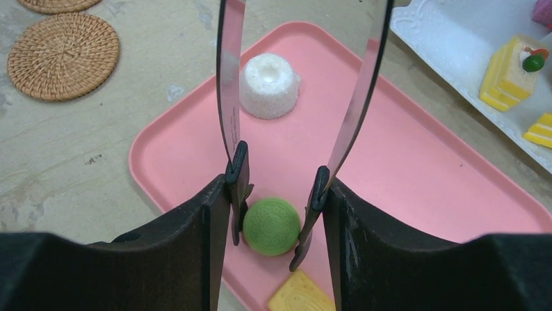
* **the yellow pastry at pixel column 547, row 133 side-to-side offset:** Right: 23.3 cm
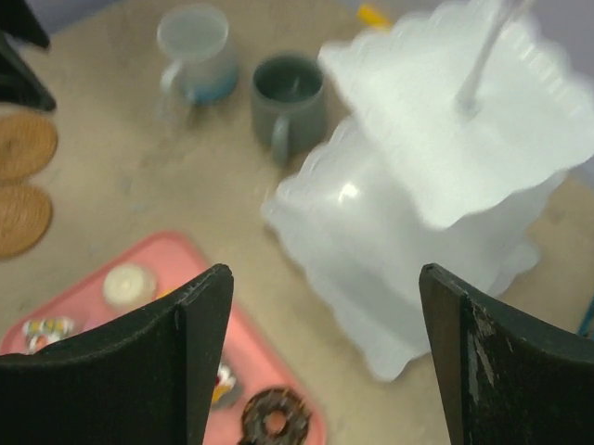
* **the grey mug side-to-side offset:** Left: 4.0 cm
